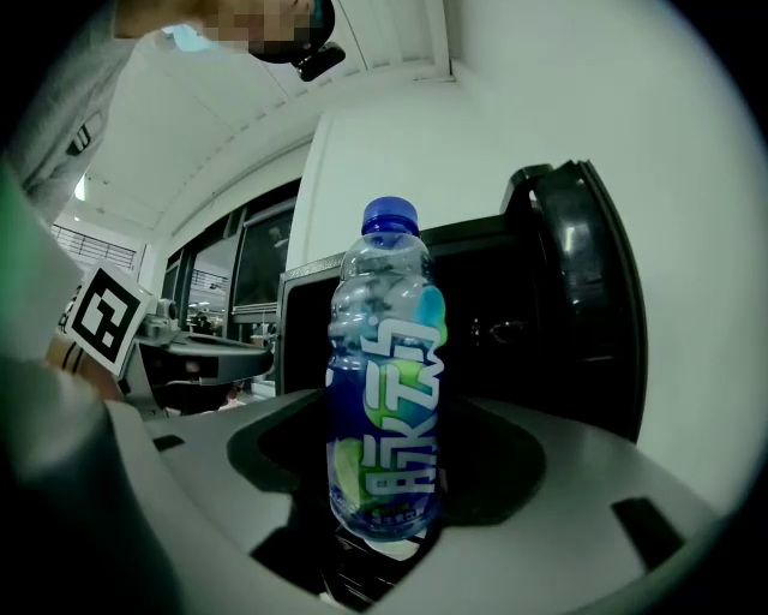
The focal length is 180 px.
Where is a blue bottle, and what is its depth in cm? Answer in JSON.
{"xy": [388, 329], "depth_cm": 7.6}
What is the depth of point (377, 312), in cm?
7.9
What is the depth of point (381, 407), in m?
0.070
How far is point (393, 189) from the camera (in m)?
0.699
